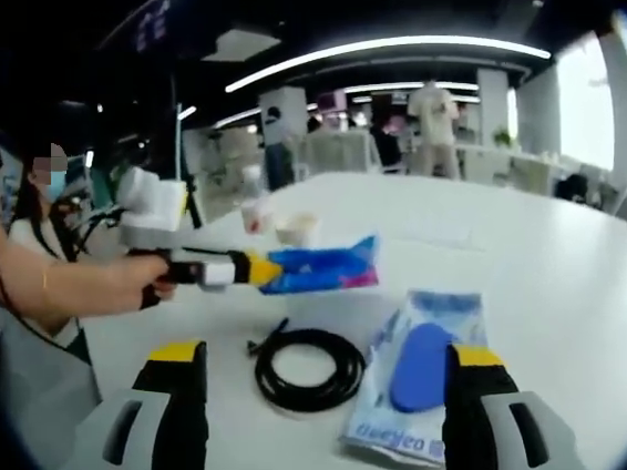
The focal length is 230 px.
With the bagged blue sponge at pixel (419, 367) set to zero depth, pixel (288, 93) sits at 501.7 cm.
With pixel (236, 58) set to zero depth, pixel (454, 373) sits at -277.7 cm.
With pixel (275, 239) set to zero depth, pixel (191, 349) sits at -43.4 cm.
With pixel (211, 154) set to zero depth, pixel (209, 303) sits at -498.7 cm.
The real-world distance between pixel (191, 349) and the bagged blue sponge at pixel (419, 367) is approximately 20.1 cm.
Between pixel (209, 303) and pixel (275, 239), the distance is 22.1 cm.
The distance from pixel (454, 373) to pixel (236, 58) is 422.9 cm.
